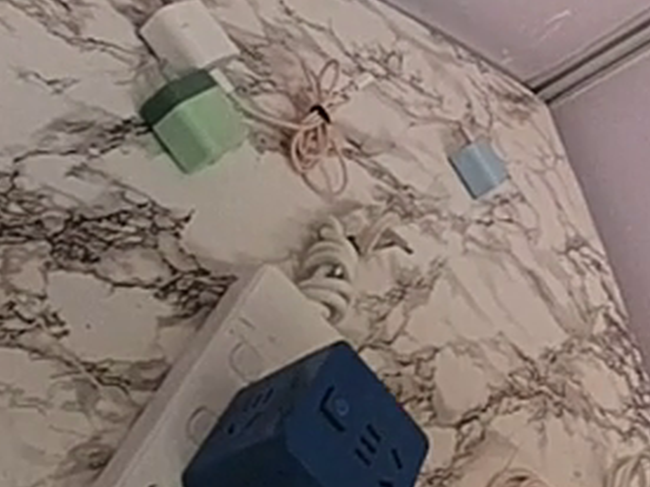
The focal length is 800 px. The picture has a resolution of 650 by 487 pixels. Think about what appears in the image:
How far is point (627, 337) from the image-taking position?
0.80 metres

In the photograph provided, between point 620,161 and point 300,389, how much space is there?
74.8cm

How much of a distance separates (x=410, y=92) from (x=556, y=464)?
321 millimetres

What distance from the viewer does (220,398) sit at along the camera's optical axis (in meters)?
0.32

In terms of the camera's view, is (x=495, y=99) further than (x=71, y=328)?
Yes

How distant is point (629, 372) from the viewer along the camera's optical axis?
75.9cm

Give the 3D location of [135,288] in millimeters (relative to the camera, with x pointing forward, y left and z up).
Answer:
(353, 86, -20)

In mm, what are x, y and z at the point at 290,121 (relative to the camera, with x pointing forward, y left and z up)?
(507, 21, 79)

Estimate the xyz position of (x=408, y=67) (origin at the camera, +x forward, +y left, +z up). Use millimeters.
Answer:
(682, -73, 154)

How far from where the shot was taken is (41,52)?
37.7 centimetres

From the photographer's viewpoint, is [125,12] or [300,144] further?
[300,144]

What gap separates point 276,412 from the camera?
0.27 metres

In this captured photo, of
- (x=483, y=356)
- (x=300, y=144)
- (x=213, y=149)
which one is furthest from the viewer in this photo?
(x=483, y=356)

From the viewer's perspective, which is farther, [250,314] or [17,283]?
[250,314]

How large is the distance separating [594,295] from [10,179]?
0.61 m

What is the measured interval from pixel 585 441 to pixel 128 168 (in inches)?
17.19

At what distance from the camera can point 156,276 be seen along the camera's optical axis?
0.36 metres

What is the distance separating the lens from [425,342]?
50.4 centimetres

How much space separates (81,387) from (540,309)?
452 mm

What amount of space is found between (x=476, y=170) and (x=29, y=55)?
1.261 feet

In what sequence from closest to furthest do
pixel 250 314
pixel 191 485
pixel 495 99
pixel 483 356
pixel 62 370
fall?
pixel 191 485 → pixel 62 370 → pixel 250 314 → pixel 483 356 → pixel 495 99

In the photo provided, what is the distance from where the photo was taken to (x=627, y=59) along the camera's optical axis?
90.9 cm

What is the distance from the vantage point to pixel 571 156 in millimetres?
952
